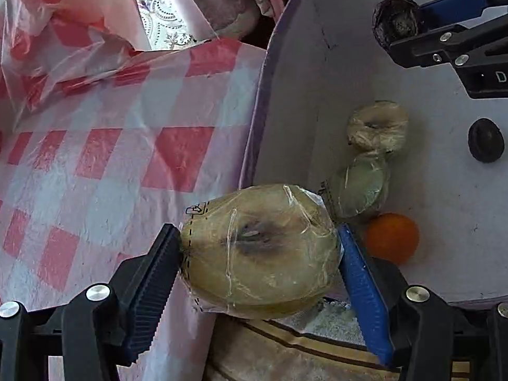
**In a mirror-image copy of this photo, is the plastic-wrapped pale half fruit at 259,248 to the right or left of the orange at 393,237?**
right

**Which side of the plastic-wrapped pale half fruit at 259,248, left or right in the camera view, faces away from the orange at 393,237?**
left

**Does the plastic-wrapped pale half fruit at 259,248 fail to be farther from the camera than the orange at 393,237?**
yes

